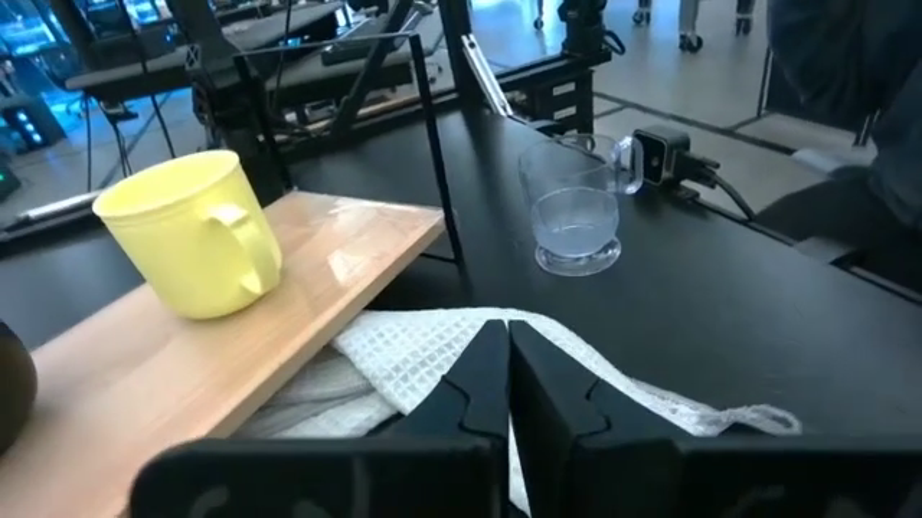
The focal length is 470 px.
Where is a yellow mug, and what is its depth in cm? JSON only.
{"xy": [195, 230], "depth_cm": 26.8}
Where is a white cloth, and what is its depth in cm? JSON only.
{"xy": [409, 354], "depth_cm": 28.2}
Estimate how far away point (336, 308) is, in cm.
30.2
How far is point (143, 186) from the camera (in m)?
0.298
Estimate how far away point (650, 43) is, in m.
3.930
